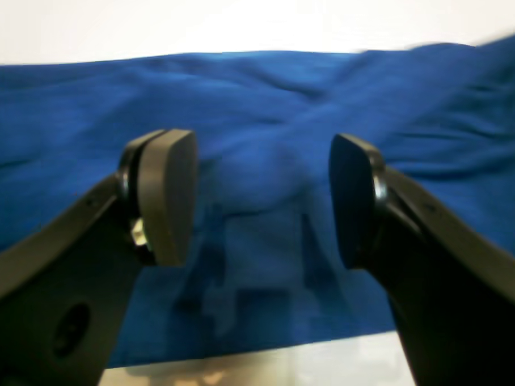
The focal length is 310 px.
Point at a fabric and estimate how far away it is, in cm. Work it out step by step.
Location: (15, 132)
Edges: (231, 53), (253, 350)
Size in pixels = sqrt((253 - 231)^2 + (350 - 53)^2) = 298 px
Real size: about 20.3 cm
Distance from the camera = focal length * real size / size in pixels = 310 * 20.3 / 298 = 21.1 cm
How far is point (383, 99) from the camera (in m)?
0.214
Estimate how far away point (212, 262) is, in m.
0.213
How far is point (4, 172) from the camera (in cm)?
20.8
